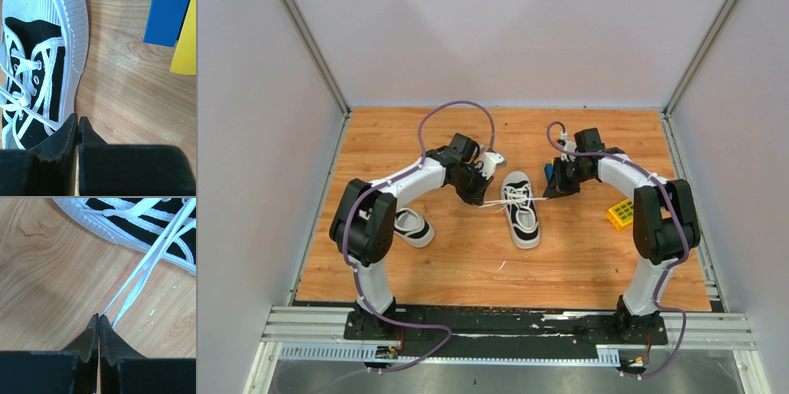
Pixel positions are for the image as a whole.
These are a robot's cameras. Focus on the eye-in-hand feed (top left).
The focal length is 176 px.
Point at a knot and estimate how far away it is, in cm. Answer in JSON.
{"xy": [23, 98], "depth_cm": 19.7}
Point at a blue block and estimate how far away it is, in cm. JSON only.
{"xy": [166, 20], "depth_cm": 10.3}
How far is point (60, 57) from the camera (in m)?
0.17
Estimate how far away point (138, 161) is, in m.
0.03
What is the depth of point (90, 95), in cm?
20.3
